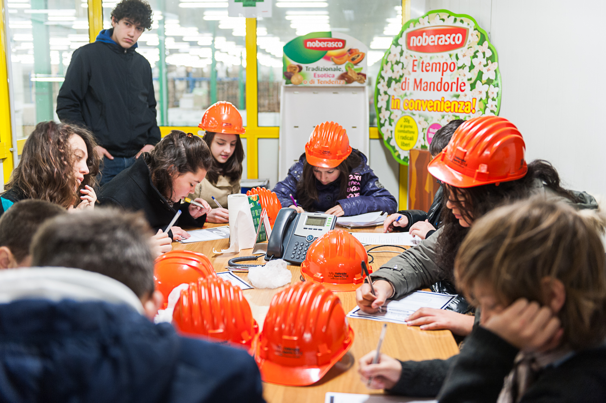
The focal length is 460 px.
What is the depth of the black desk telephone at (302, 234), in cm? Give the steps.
Edges: (275, 219), (333, 228)
Actual size across the line of sight ~ 26.0 cm
Apparent size = sqrt((333 - 275)**2 + (228 - 219)**2) = 59 px
Distance = focal length * actual size / apparent size = 460 * 26.0 / 59 = 202.7 cm
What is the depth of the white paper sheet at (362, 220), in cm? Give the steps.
Edges: (336, 223), (387, 216)
Actual size across the line of sight ~ 30.3 cm
Apparent size = sqrt((387 - 336)**2 + (223 - 216)**2) = 51 px
Distance = focal length * actual size / apparent size = 460 * 30.3 / 51 = 273.3 cm
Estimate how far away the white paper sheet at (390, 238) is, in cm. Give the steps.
Edges: (357, 239), (420, 239)
Actual size across the line of sight ~ 32.9 cm
Apparent size = 420 - 357 = 63 px
Distance = focal length * actual size / apparent size = 460 * 32.9 / 63 = 240.2 cm
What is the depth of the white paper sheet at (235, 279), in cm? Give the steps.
Edges: (216, 273), (253, 287)
Actual size across the line of sight ~ 15.5 cm
Apparent size = sqrt((253 - 216)**2 + (287 - 273)**2) = 40 px
Distance = focal length * actual size / apparent size = 460 * 15.5 / 40 = 178.2 cm
